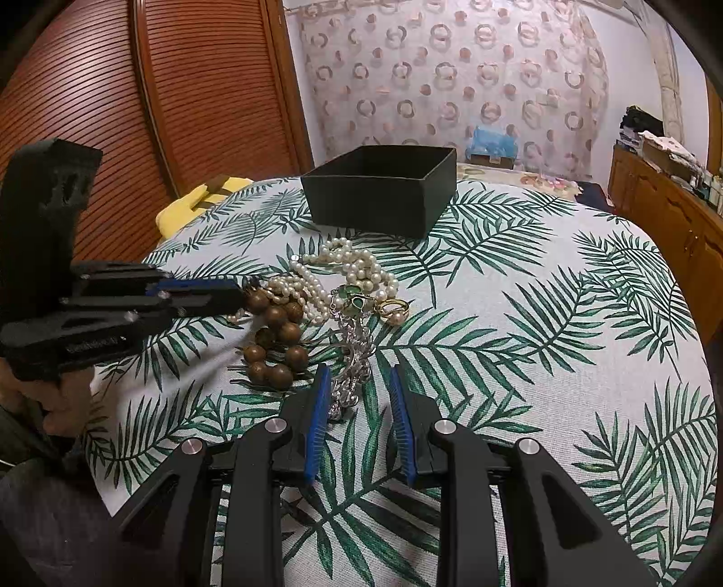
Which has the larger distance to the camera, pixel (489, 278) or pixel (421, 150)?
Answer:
The farther one is pixel (421, 150).
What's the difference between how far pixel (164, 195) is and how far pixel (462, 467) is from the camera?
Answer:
The gap is 703 mm.
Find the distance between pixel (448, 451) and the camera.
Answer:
I'd estimate 70 mm.
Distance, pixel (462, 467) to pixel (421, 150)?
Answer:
The distance is about 329 mm.
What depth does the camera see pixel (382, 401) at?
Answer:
That's 138 mm.
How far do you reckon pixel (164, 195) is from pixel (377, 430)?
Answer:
Close to 1060 mm.
